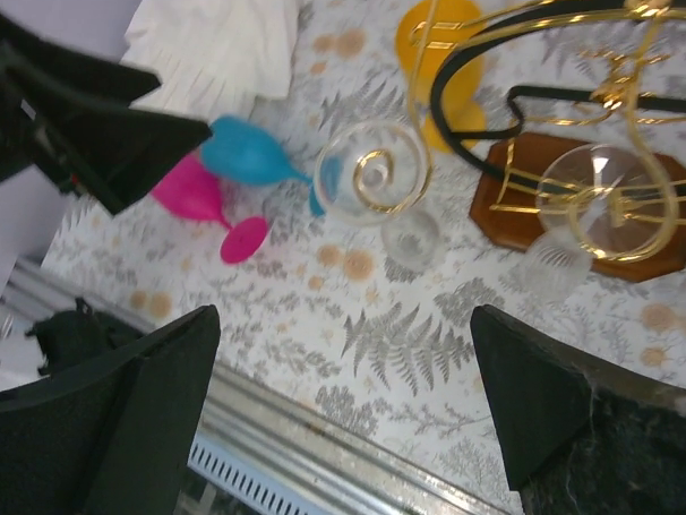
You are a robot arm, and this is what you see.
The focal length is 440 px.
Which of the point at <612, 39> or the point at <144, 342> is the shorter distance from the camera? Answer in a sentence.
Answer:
Looking at the point at <612, 39> and the point at <144, 342>, the camera sits closer to the point at <144, 342>.
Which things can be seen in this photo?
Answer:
There are pink, blue, yellow and clear goblets, a gold and black metal rack on a wooden base, a white cloth, a patterned tablecloth and dark gripper parts.
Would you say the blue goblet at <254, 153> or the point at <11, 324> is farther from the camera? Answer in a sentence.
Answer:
Looking at the blue goblet at <254, 153> and the point at <11, 324>, the one further back is the point at <11, 324>.
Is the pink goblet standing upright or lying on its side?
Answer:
The pink goblet is lying on its side.
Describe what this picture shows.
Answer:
A gripper's dark fingers are over a table with a leaf-patterned cloth, where colored and clear goblets lie near a curly gold and black metal rack on a wooden base.
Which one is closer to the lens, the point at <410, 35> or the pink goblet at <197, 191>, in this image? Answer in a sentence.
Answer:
Comparing the point at <410, 35> and the pink goblet at <197, 191>, the smaller distance from the camera belongs to the point at <410, 35>.
